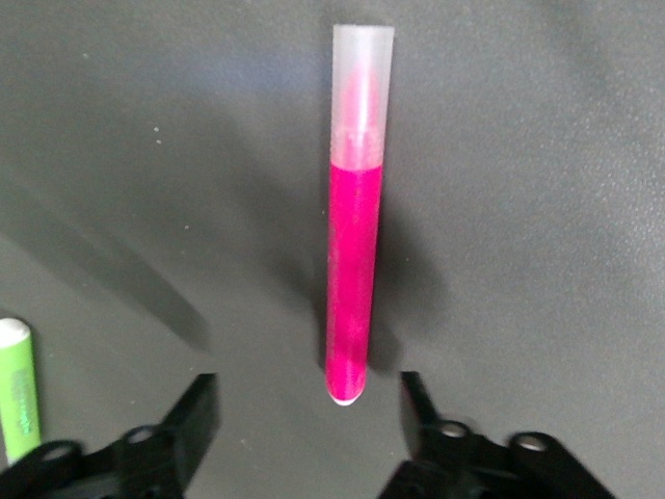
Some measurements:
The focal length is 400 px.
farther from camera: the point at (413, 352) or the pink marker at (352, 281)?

It would be the point at (413, 352).

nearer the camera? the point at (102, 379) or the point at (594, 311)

The point at (594, 311) is nearer.

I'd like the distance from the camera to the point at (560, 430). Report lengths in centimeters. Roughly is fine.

About 16 centimetres.

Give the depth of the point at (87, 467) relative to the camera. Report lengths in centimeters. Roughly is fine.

Its depth is about 10 centimetres.

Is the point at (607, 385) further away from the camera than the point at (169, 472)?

Yes

